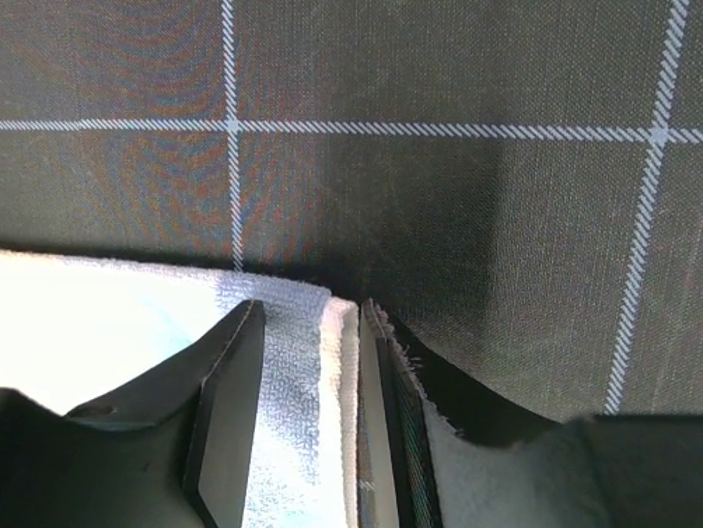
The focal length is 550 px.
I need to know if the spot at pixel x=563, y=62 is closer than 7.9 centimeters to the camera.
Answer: no
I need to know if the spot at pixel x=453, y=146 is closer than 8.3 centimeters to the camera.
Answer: no
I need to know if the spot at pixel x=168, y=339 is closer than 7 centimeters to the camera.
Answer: no
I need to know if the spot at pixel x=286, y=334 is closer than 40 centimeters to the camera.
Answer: yes
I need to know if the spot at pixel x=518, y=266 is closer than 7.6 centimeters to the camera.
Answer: no
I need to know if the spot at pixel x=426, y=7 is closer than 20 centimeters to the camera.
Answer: yes
